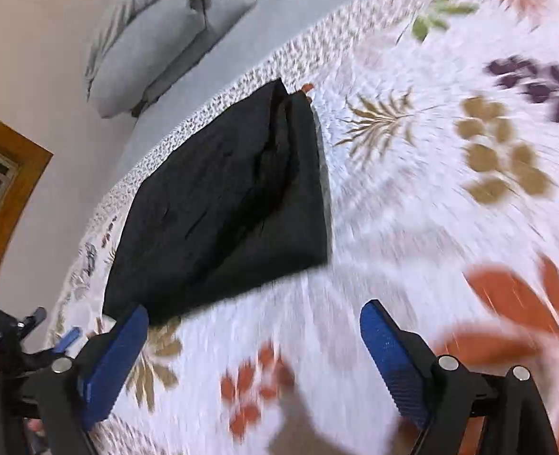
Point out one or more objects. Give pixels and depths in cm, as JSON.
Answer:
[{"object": "plump grey-blue pillow", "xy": [154, 32], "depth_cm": 81.8}, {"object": "pants", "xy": [225, 203], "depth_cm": 25.9}]

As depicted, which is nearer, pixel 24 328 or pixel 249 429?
pixel 249 429

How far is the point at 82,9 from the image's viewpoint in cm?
131.8

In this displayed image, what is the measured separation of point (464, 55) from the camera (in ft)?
0.540

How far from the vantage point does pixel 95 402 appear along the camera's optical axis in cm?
5.7

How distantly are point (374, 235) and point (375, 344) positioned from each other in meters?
0.088

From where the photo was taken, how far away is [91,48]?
923 millimetres

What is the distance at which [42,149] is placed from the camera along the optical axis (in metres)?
1.291

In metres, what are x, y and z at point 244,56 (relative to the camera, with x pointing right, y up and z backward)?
(-0.070, 0.379, -0.566)

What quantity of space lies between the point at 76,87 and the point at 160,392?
2.127 m

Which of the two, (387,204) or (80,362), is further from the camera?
(387,204)

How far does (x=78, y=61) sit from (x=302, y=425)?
2397 mm

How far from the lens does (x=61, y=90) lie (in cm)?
139.6

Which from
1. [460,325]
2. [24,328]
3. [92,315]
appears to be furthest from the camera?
[92,315]

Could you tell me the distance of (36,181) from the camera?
1.246 m

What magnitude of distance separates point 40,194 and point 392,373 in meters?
1.836

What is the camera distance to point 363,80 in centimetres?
24.5

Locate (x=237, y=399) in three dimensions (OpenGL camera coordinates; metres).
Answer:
(-0.028, -0.127, -0.187)
